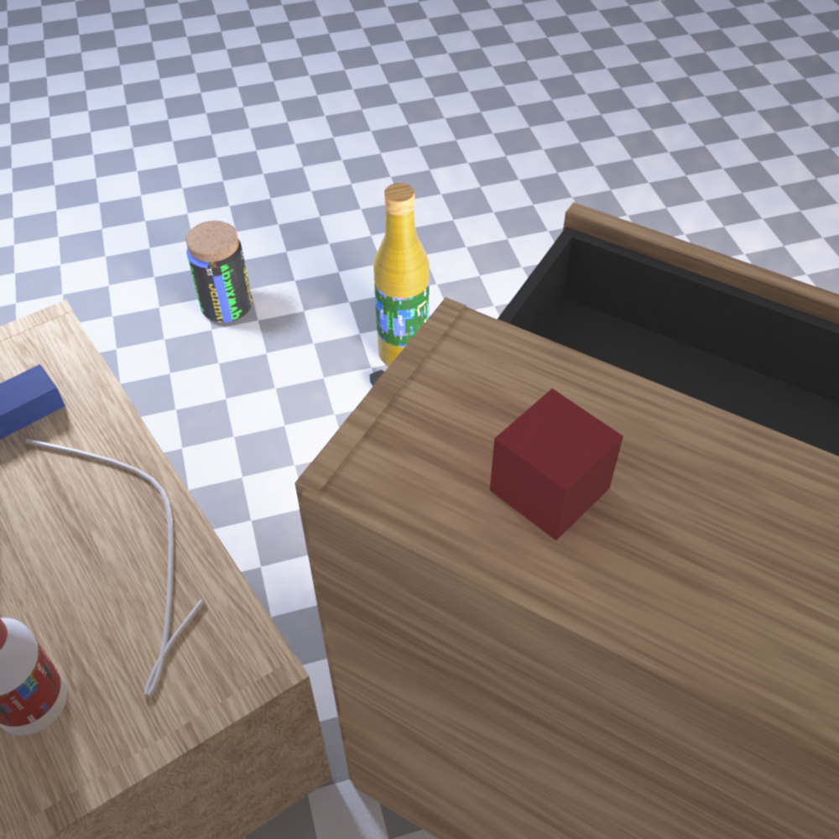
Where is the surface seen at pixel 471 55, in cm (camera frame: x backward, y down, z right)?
(-153.2, -58.1, 8.2)

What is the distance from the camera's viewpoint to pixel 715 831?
49.3 cm

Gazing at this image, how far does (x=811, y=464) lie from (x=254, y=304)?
822 millimetres

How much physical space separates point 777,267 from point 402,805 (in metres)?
0.819

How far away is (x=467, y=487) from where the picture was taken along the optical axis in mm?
474

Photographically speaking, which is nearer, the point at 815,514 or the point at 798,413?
the point at 815,514

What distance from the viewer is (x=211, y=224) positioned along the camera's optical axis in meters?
1.102

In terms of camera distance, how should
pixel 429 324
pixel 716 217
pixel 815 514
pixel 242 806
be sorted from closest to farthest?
pixel 815 514
pixel 429 324
pixel 242 806
pixel 716 217

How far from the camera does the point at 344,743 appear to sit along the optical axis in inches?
29.55

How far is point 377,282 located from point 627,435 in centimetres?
57.3

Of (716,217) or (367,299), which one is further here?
(716,217)

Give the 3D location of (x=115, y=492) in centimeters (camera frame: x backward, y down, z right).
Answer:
(-75.3, 5.8, -23.9)

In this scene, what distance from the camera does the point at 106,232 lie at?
1.266m

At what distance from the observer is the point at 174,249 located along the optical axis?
1.245 metres

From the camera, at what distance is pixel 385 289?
101.9 centimetres

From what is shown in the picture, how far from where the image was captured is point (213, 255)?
1075 mm

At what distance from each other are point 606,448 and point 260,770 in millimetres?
427
